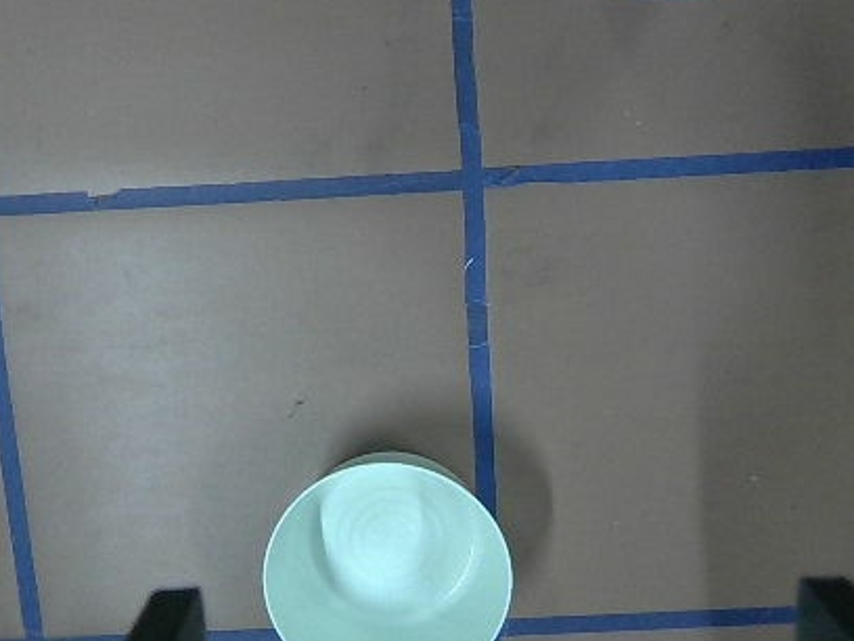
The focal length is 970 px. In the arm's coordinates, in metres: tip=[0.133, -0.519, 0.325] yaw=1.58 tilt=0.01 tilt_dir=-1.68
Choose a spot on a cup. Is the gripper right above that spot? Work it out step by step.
Cup: pixel (388, 562)
Going straight down, the gripper lands at: (461, 304)
Error right in the image ≈ -0.041 m
Error up in the image ≈ -0.136 m
Image right, in the arm's axes = (cos(yaw), sin(yaw)) = (cos(1.58), sin(1.58)) = (-0.009, 1.000)
Image up, in the arm's axes = (-sin(yaw), cos(yaw)) = (-1.000, -0.009)
Move = error right · image right + error up · image up = -0.041 · (-0.009, 1.000) + (-0.136) · (-1.000, -0.009) = (0.136, -0.040) m
New position = tip + move = (0.133, -0.519) + (0.136, -0.040) = (0.269, -0.559) m
Length of the move = √(0.136² + (-0.040)²) = 0.142 m
Lined up (within 0.02 m)? 0.142 ≥ 0.02, so no
